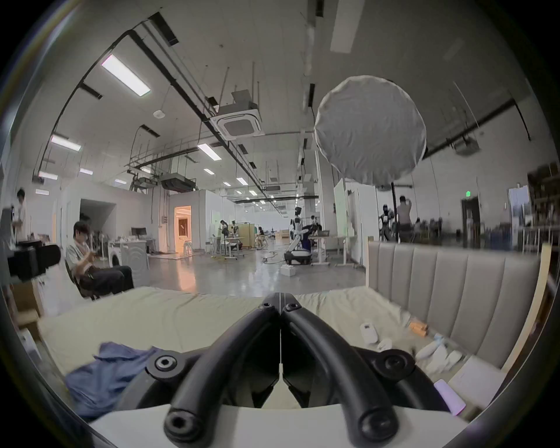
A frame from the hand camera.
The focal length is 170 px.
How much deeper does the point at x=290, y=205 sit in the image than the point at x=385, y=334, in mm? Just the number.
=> 5748
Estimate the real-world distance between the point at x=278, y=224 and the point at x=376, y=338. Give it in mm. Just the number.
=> 5868
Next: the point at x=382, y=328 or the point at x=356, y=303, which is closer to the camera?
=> point at x=382, y=328
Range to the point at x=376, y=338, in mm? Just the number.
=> 441
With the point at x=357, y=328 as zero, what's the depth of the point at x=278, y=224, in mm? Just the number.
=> 5736
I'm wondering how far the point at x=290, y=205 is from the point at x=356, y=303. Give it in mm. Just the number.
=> 5570
